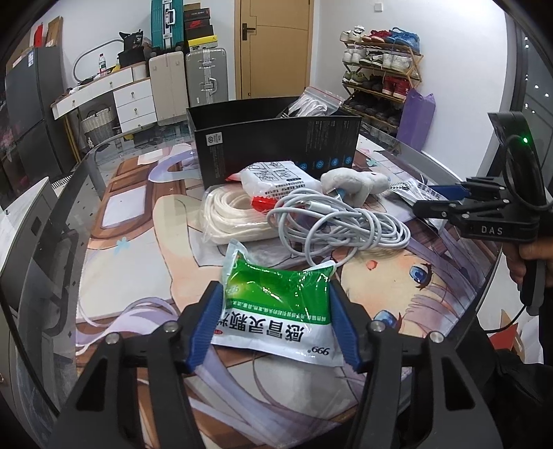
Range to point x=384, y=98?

around 1.331m

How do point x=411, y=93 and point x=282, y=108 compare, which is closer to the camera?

point x=282, y=108

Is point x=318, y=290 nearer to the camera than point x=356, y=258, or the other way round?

point x=318, y=290

